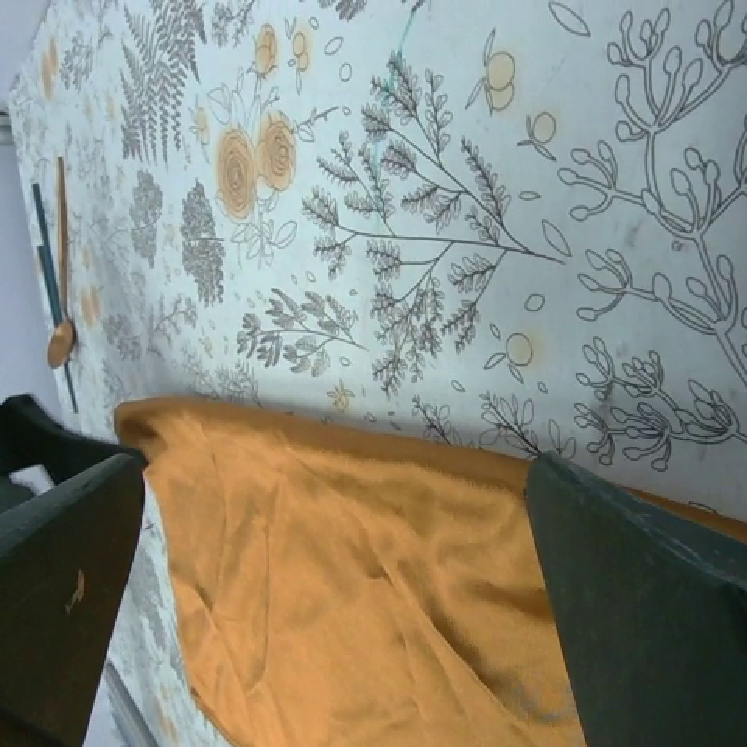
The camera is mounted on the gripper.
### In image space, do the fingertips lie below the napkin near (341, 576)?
no

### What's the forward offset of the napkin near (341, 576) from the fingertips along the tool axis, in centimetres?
3.6

